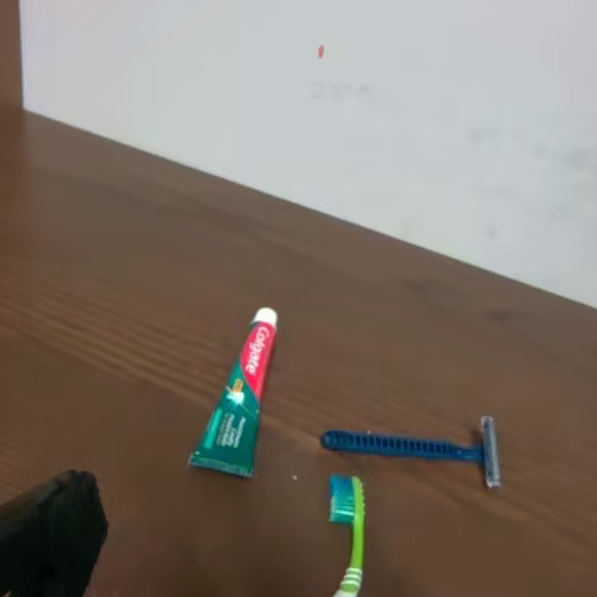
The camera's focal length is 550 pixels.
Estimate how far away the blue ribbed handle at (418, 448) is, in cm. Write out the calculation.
Actual span ~ 10.6 cm
Opposite edges: (321, 439), (481, 454)
Span in pixels = sqrt((481 - 321)**2 + (454 - 439)**2) = 161 px
Distance = focal length * actual span / span in pixels = 550 * 10.6 / 161 = 36.2 cm
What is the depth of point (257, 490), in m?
0.29
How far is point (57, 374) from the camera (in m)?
0.33
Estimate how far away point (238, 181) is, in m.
0.64
